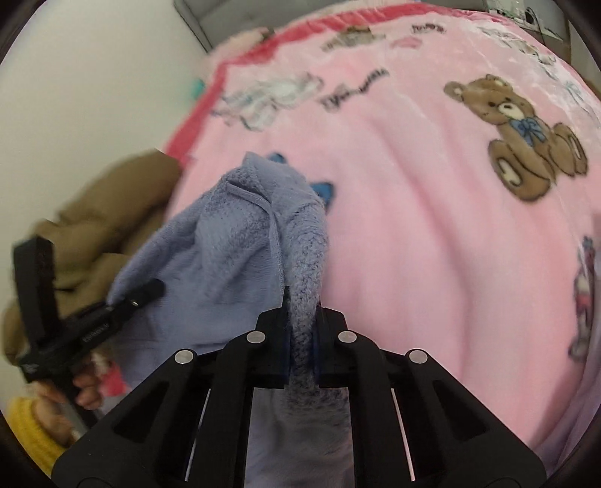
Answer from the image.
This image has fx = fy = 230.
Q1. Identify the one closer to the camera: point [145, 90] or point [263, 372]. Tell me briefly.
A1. Closer: point [263, 372]

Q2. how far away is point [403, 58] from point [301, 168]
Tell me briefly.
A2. Around 32.1 cm.

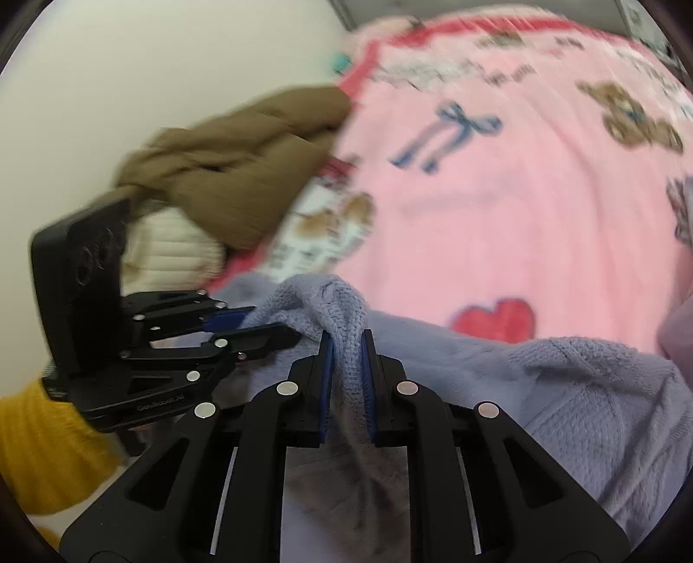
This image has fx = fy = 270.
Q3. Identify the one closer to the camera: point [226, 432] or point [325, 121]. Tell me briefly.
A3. Closer: point [226, 432]

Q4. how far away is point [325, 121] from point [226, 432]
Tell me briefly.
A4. Around 48.1 cm.

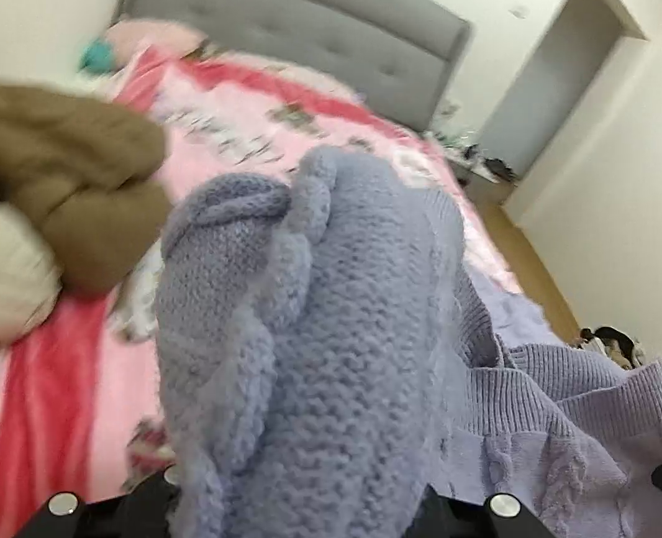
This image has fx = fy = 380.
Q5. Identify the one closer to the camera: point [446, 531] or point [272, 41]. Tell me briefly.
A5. Closer: point [446, 531]

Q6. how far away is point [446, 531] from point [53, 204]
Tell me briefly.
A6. Around 44.4 cm.

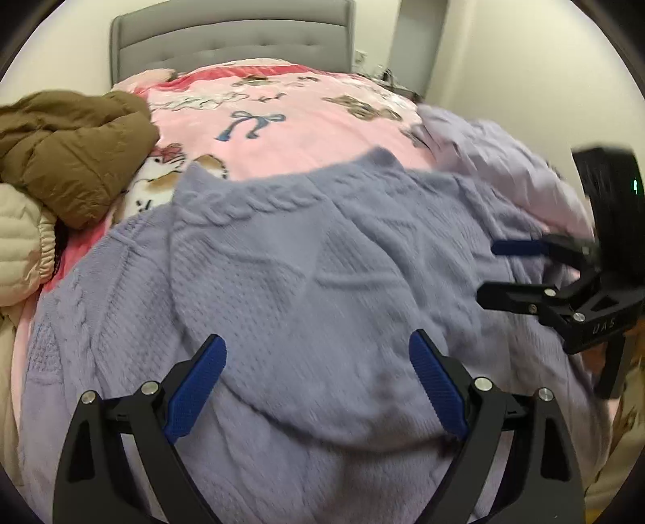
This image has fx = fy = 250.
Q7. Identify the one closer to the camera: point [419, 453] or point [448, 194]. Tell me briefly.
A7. Closer: point [419, 453]

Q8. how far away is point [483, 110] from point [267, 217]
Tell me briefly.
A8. Around 265.9 cm.

